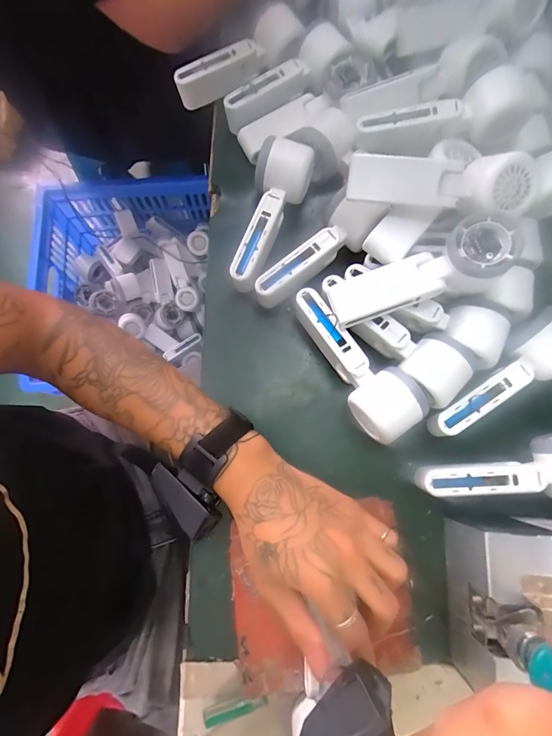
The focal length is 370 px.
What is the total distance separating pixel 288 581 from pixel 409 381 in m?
0.200

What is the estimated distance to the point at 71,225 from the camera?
0.831 meters

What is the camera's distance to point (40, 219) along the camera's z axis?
790 mm

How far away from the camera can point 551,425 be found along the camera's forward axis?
0.361 meters

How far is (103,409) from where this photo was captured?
31.2cm

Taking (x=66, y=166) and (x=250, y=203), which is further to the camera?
(x=66, y=166)

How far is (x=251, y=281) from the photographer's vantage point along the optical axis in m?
0.376

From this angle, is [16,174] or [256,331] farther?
[16,174]

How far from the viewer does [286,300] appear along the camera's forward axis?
15.46 inches

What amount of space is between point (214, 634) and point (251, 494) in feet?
0.521

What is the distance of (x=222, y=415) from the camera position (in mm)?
312

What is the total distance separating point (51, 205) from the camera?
0.782m

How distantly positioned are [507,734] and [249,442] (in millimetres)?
216

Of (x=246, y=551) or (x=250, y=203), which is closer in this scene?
(x=246, y=551)

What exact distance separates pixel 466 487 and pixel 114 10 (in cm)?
58.3

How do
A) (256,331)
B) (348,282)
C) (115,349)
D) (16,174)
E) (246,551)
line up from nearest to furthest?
(246,551)
(115,349)
(348,282)
(256,331)
(16,174)

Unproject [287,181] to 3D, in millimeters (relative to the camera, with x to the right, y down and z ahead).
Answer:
(12, -196, 385)

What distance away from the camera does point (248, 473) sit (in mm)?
287

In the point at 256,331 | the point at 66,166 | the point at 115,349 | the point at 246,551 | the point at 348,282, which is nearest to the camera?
the point at 246,551

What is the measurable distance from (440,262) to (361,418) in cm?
16.0

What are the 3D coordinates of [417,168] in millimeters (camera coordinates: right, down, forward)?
(125, -177, 326)

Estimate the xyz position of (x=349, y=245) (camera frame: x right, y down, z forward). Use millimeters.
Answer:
(77, -128, 385)

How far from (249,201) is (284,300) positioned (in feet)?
0.430
